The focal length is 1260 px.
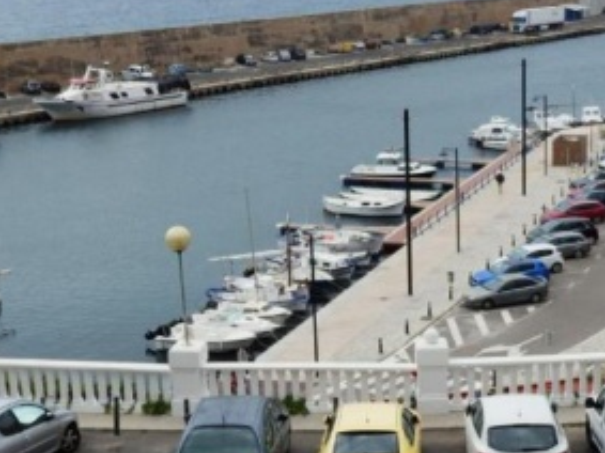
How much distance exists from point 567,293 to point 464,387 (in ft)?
66.6

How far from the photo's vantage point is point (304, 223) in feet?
203

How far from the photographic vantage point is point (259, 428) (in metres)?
13.2

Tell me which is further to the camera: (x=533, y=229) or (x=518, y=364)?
(x=533, y=229)

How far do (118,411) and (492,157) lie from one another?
6315cm

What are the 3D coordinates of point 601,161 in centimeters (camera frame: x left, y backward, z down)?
(-1335, -5555, -291)

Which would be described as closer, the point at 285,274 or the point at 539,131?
the point at 285,274

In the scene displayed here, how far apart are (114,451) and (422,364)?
391 centimetres

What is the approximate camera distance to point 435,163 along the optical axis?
243ft

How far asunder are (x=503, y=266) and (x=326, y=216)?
85.2ft

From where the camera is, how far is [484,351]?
32.0m

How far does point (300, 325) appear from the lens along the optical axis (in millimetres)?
38803

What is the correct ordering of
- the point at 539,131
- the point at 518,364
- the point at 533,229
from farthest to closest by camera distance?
1. the point at 539,131
2. the point at 533,229
3. the point at 518,364

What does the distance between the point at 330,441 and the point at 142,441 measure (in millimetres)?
3285

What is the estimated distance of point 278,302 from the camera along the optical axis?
43385 millimetres

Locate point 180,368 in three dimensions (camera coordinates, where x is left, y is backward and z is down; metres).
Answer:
(1.56, -16.25, 1.83)

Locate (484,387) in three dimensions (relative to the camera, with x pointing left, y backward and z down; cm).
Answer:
(-235, -1616, 209)

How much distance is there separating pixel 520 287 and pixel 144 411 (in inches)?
849

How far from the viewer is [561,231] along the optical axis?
4226 cm

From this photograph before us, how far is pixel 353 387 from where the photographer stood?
633 inches

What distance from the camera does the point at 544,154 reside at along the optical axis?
63.5 metres

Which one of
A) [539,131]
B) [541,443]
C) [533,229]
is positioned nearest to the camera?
[541,443]

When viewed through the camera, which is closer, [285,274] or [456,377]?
[456,377]
